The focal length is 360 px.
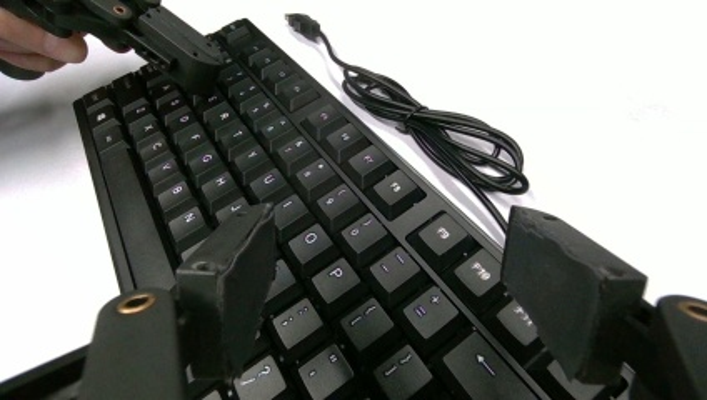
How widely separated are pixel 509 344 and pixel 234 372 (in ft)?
0.276

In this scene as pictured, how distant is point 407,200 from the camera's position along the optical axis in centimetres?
14.6

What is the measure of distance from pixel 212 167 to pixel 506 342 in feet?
0.468

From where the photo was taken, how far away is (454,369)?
107mm

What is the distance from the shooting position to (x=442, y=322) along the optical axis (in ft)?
0.376

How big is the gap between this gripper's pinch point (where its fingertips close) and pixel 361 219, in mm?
30

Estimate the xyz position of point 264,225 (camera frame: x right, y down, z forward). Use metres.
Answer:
(-0.019, 0.006, 0.078)

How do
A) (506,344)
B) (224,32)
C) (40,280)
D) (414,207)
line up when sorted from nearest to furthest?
(506,344)
(414,207)
(40,280)
(224,32)

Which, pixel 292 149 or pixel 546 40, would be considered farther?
pixel 546 40

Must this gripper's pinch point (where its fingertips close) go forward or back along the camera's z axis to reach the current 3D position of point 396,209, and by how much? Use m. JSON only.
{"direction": "forward", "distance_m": 0.032}

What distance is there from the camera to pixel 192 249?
5.74 inches

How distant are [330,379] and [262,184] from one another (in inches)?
3.41

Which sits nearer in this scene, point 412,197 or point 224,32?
point 412,197

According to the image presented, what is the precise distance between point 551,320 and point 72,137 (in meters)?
0.280

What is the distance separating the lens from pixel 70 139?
232 mm

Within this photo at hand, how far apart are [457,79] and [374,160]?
0.323 ft

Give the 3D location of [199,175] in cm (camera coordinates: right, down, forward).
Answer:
(-7.3, -1.1, 17.1)

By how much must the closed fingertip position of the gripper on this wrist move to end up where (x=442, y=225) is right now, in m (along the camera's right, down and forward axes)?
(0.024, 0.003, 0.022)

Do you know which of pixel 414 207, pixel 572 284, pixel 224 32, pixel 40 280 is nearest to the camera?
pixel 572 284

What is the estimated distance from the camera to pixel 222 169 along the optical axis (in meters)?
0.172

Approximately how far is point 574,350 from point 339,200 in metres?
0.098

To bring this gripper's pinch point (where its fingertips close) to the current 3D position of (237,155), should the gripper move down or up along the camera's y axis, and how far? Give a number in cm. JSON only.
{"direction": "up", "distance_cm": 2.8}

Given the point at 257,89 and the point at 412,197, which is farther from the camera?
the point at 257,89

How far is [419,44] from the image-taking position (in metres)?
0.244

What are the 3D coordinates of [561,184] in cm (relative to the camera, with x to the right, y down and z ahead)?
(9.5, -0.7, 16.4)

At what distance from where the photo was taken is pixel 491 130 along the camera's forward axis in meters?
0.173

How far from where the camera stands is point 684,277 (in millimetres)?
131
